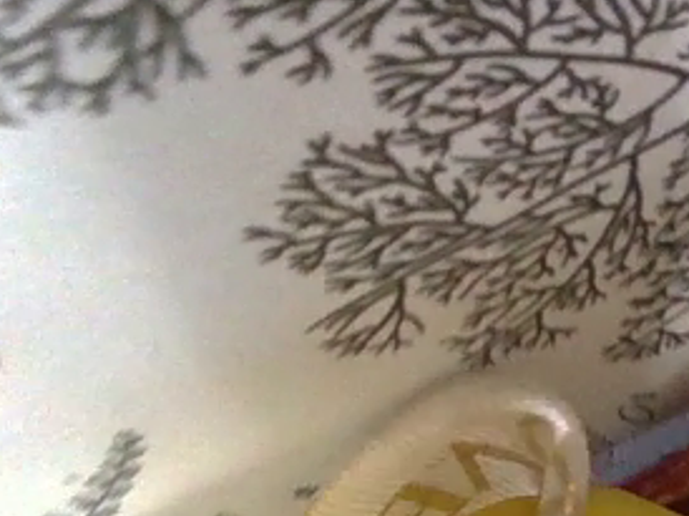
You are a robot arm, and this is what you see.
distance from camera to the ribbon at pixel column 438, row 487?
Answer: 88 millimeters
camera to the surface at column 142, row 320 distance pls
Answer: 67 millimeters
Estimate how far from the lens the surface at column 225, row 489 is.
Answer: 87 millimeters
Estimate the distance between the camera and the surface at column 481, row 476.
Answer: 88 millimeters
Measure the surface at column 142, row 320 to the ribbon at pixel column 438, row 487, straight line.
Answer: 34 millimeters
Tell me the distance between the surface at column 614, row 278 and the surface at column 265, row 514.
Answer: 39 millimeters
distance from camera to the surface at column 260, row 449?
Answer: 83 millimeters
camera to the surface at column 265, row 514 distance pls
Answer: 92 millimeters
